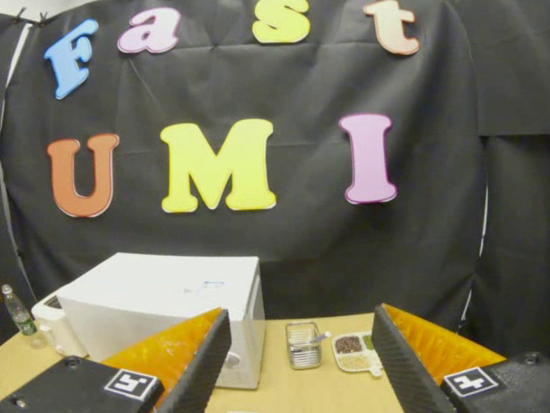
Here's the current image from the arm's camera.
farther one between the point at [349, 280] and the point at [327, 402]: point at [349, 280]
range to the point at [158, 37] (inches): 29.7
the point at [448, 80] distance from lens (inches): 30.0
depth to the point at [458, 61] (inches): 29.4
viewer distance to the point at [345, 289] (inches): 34.7
